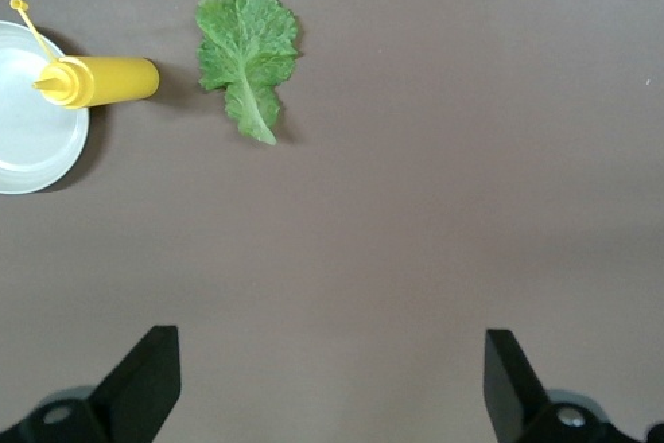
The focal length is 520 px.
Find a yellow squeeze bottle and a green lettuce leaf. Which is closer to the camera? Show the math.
Yellow squeeze bottle: pixel (76, 82), depth ~ 45.3 cm
Green lettuce leaf: pixel (247, 54), depth ~ 56.9 cm
Depths: 45.3 < 56.9
Answer: yellow squeeze bottle
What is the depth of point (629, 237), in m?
0.602
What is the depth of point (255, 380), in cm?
65.3
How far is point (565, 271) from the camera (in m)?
0.611
